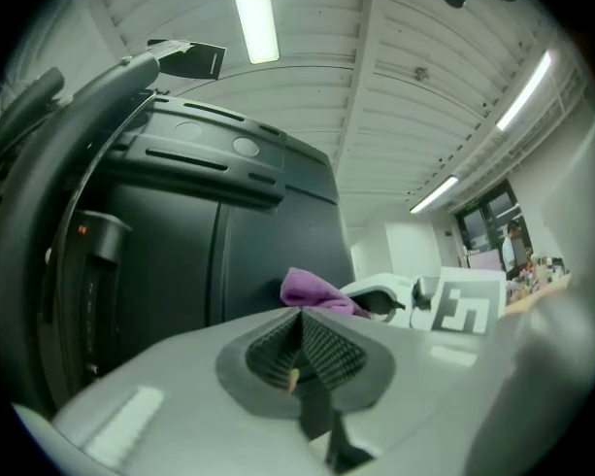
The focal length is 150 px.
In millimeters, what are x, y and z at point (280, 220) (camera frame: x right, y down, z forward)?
(-30, -30, 245)

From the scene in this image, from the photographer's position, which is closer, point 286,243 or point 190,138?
point 190,138

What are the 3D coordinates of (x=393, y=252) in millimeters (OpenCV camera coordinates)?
(2083, 315, 2850)

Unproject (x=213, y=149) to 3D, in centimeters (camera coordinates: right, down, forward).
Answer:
(-8.4, -8.8, 12.0)

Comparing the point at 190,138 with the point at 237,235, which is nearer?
the point at 190,138

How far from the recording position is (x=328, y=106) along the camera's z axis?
3.857 feet

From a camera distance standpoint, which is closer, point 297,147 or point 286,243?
point 286,243

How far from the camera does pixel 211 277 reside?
0.162 m

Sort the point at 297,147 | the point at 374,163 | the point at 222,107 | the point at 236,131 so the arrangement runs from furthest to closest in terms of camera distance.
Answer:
1. the point at 374,163
2. the point at 222,107
3. the point at 297,147
4. the point at 236,131

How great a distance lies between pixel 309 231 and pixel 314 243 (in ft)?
0.079

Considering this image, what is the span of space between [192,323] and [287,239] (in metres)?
0.177

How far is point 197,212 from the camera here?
17.7cm

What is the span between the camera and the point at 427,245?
2.804m

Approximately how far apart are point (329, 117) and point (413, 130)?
113.5 cm

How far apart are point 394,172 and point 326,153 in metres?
1.289

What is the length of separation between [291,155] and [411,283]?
1.125 ft

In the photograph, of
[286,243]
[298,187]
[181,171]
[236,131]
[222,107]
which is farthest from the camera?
[222,107]

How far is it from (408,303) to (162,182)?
270 mm

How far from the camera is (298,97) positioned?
1087mm

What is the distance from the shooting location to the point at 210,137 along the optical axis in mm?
121

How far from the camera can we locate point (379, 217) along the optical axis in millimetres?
3167

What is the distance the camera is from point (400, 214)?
3032 millimetres

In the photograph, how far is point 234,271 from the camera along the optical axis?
0.588ft
